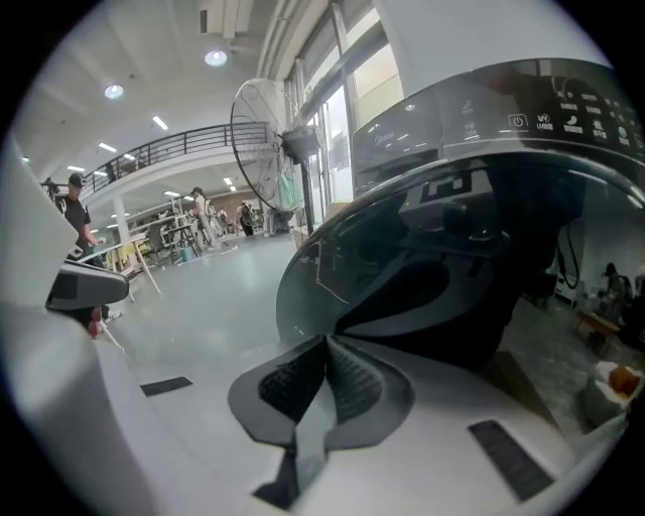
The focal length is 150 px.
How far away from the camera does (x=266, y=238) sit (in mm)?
3952

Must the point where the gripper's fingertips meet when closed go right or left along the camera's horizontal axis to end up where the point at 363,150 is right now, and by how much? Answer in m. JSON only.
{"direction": "right", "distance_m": 0.080}

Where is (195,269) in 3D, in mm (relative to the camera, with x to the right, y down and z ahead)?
(-2382, 176, 2235)

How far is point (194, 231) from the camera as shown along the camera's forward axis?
2966 mm

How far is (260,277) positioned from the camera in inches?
67.12

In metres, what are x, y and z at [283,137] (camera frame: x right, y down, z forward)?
(-0.233, -0.664, 0.675)

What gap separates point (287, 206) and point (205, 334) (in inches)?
107.35

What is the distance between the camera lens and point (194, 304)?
4.039ft

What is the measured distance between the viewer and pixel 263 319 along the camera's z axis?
3.349ft

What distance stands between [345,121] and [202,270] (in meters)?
3.206

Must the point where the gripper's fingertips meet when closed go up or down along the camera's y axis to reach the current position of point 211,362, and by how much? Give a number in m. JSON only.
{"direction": "down", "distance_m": 0.549}

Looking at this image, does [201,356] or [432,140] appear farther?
[201,356]

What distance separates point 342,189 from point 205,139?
459.3 centimetres

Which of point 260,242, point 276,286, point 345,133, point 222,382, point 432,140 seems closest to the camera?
point 432,140

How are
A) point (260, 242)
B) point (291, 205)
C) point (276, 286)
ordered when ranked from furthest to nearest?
point (260, 242), point (291, 205), point (276, 286)

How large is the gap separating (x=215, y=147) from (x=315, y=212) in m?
3.798

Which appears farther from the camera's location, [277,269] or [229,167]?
[229,167]

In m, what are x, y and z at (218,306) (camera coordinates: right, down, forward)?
(-1.007, 0.437, 1.200)

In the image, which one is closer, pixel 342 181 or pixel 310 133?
pixel 310 133

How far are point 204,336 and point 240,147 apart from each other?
509.9cm

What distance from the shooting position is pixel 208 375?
57.8cm

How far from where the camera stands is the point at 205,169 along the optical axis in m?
3.615

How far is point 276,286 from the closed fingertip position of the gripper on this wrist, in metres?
1.460

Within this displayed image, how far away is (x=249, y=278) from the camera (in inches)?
67.43

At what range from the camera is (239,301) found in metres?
1.263

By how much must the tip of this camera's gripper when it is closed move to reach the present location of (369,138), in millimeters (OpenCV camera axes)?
(87, -281, 129)

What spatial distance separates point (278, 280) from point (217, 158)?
4574mm
